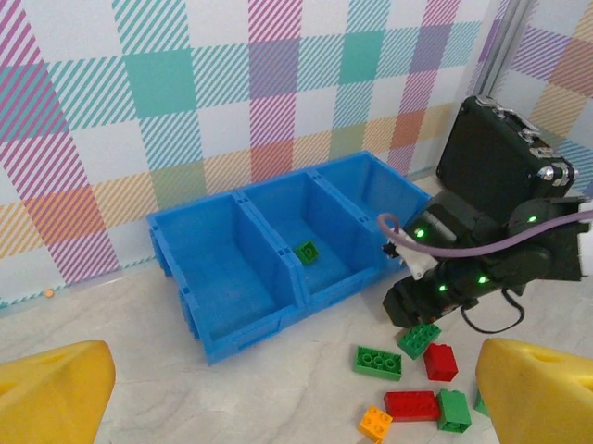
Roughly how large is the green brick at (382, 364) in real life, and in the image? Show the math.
True size ~ 6.4 cm
Opposite edges: (356, 359), (401, 368)
Size in pixels = sqrt((401 - 356)**2 + (368 - 359)**2) = 46 px
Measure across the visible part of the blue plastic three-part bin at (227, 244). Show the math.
True size ~ 24.5 cm
Opposite edges: (271, 179), (329, 305)
Size in pixels = sqrt((329 - 271)**2 + (305 - 179)**2) = 139 px
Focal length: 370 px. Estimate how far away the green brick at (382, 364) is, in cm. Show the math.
Distance from the camera = focal length * true size / size in pixels = 370 * 6.4 / 46 = 51.5 cm
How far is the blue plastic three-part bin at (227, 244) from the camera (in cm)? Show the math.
Distance from the camera = focal length * true size / size in pixels = 370 * 24.5 / 139 = 65.2 cm
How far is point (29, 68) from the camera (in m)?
0.419
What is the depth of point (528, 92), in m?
0.796
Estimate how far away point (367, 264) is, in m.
0.606
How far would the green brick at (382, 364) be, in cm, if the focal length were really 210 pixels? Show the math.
Distance from the camera = focal length * true size / size in pixels = 210 * 6.4 / 46 = 29.2 cm
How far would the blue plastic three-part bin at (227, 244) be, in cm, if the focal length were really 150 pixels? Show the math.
Distance from the camera = focal length * true size / size in pixels = 150 * 24.5 / 139 = 26.4 cm
